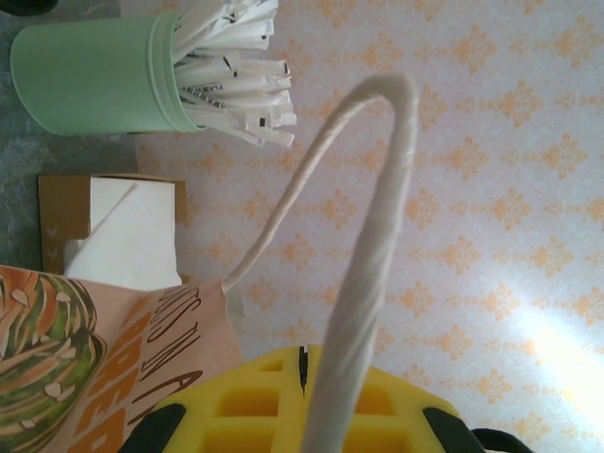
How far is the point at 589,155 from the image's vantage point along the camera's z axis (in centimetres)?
49.3

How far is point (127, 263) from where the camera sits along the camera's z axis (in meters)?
0.434

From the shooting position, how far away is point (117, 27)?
1.063ft

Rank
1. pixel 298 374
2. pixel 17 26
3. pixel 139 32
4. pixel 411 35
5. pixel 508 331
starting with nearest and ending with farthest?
pixel 298 374
pixel 139 32
pixel 17 26
pixel 411 35
pixel 508 331

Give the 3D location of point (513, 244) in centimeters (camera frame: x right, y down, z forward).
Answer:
(31.4, 2.5, 53.4)

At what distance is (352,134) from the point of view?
0.537 metres

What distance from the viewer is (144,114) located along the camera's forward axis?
34.1 centimetres

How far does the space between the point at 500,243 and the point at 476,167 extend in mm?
117

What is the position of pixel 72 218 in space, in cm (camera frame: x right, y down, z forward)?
(-21.8, -0.9, 35.6)

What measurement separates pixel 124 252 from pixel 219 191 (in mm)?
196

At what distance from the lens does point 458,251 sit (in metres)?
0.549

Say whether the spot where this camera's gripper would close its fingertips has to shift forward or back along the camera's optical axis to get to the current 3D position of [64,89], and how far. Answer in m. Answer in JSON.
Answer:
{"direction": "forward", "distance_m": 0.240}

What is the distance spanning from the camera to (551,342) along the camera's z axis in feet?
1.818

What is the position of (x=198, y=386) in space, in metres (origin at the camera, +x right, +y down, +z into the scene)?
(-0.019, 0.030, 0.070)

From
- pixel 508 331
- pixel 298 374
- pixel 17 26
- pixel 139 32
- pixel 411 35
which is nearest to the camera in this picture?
pixel 298 374

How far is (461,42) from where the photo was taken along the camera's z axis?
490 millimetres

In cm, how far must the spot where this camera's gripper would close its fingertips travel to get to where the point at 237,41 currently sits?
33.5

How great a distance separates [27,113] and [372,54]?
415 mm

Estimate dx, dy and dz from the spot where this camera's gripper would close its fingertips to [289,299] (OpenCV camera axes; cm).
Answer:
(-1.5, 8.3, 51.4)

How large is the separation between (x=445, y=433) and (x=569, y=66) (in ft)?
1.918

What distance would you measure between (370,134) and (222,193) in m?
0.243

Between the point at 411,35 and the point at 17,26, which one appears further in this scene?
the point at 411,35

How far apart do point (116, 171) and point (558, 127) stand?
589 millimetres

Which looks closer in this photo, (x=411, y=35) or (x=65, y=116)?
(x=65, y=116)

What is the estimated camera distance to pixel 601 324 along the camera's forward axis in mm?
536

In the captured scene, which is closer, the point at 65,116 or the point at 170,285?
the point at 65,116

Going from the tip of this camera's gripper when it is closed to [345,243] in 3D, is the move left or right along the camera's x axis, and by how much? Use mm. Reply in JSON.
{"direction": "right", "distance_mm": 74}
